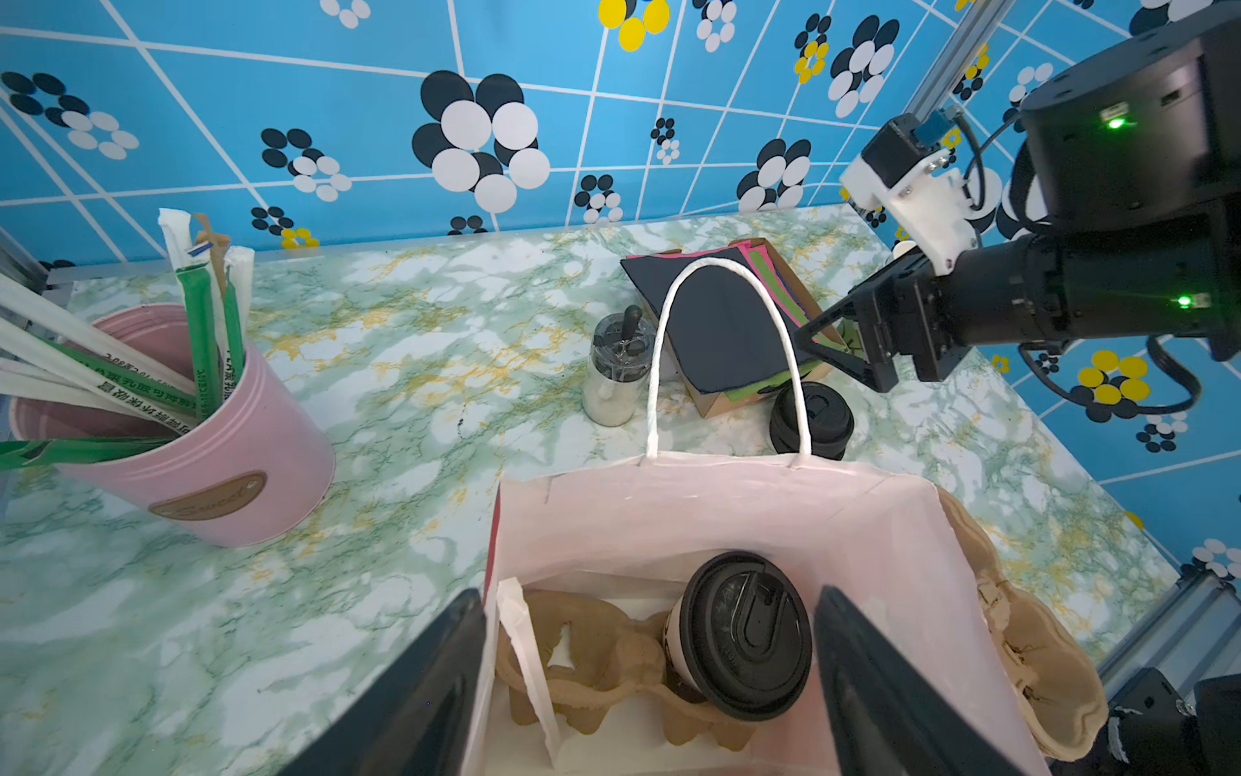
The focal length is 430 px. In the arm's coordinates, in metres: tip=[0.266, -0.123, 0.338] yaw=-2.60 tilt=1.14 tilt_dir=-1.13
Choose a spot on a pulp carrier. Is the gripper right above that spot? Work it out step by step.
Pulp carrier: pixel (583, 645)
Going straight down, the gripper lands at: (558, 687)
Gap right in the picture ≈ 0.023 m
Gap up in the picture ≈ 0.029 m
Picture right, in the arm's axes = (cos(yaw), sin(yaw)) = (cos(-2.60), sin(-2.60)) = (-0.857, -0.516)
Picture up, in the arm's axes = (-sin(yaw), cos(yaw)) = (0.516, -0.857)
Move = gap right * picture right + gap up * picture up = 0.023 * (-0.857, -0.516) + 0.029 * (0.516, -0.857) = (-0.005, -0.037) m
Target = tip + move = (0.266, -0.123) + (-0.005, -0.037) = (0.261, -0.160) m
Length of the move = sqrt((-0.005)^2 + (-0.037)^2) = 0.037 m
Lined up (within 0.02 m)? 0.037 >= 0.02, so no
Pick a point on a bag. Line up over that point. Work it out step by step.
Bag: pixel (739, 471)
Going straight down, the gripper lands at: (558, 687)
Gap right in the picture ≈ 0.064 m
Gap up in the picture ≈ 0.069 m
Picture right, in the arm's axes = (cos(yaw), sin(yaw)) = (cos(-2.60), sin(-2.60)) = (-0.857, -0.516)
Picture up, in the arm's axes = (-sin(yaw), cos(yaw)) = (0.516, -0.857)
Move = gap right * picture right + gap up * picture up = 0.064 * (-0.857, -0.516) + 0.069 * (0.516, -0.857) = (-0.019, -0.092) m
Target = tip + move = (0.266, -0.123) + (-0.019, -0.092) = (0.247, -0.215) m
Length of the move = sqrt((-0.019)^2 + (-0.092)^2) = 0.094 m
Lined up before the move (within 0.02 m)? 0.094 >= 0.02, so no
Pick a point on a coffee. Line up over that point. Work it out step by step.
Coffee: pixel (739, 634)
Going straight down, the gripper lands at: (558, 687)
Gap right in the picture ≈ 0.104 m
Gap up in the picture ≈ 0.023 m
Picture right, in the arm's axes = (cos(yaw), sin(yaw)) = (cos(-2.60), sin(-2.60)) = (-0.857, -0.516)
Picture up, in the arm's axes = (-sin(yaw), cos(yaw)) = (0.516, -0.857)
Move = gap right * picture right + gap up * picture up = 0.104 * (-0.857, -0.516) + 0.023 * (0.516, -0.857) = (-0.077, -0.073) m
Target = tip + move = (0.266, -0.123) + (-0.077, -0.073) = (0.189, -0.196) m
Length of the move = sqrt((-0.077)^2 + (-0.073)^2) = 0.106 m
Lined up before the move (within 0.02 m)? 0.106 >= 0.02, so no
